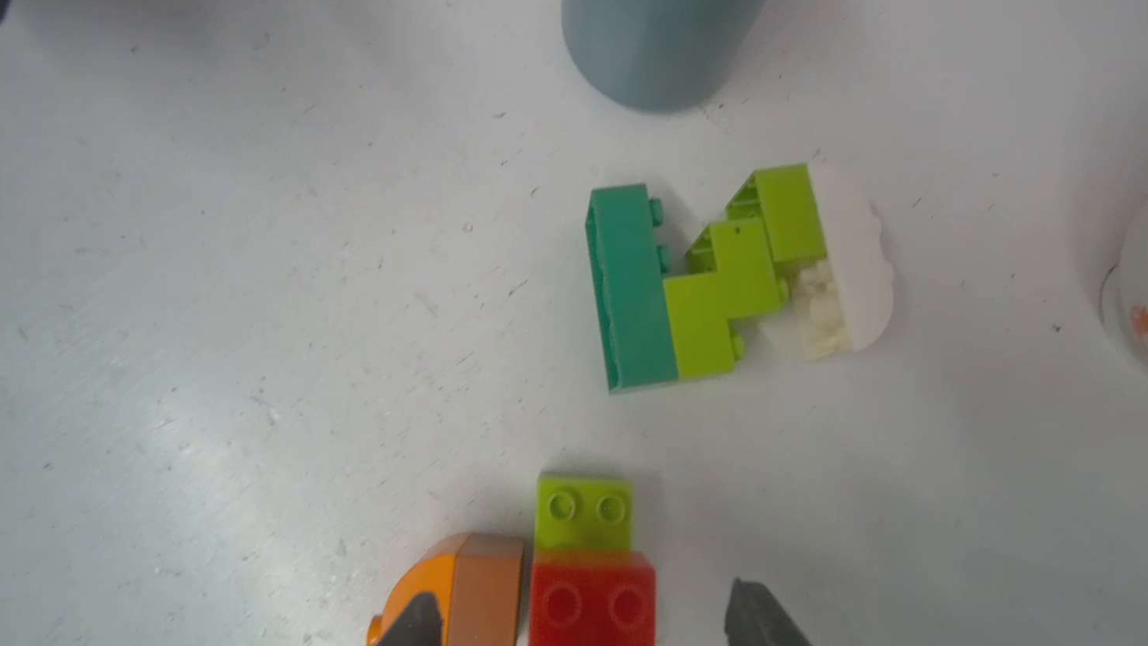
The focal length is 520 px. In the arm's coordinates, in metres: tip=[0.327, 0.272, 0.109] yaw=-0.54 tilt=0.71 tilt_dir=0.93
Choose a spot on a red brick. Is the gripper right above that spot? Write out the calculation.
Red brick: pixel (591, 634)
Going straight down, the gripper lands at: (558, 567)
Gap right in the image ≈ 0.009 m
Gap up in the image ≈ -0.015 m
Image right, in the arm's axes = (cos(yaw), sin(yaw)) = (cos(-0.54), sin(-0.54)) = (0.858, -0.514)
Image up, in the arm's axes = (-sin(yaw), cos(yaw)) = (0.514, 0.858)
Move = gap right × image right + gap up × image up = 0.009 × (0.858, -0.514) + (-0.015) × (0.514, 0.858) = (0.000, -0.017) m
New position = tip + move = (0.327, 0.272) + (0.000, -0.017) = (0.327, 0.255) m
Length of the move = √(0.000² + (-0.017)²) = 0.017 m
Lined up (within 0.02 m)? 0.017 < 0.02, so yes
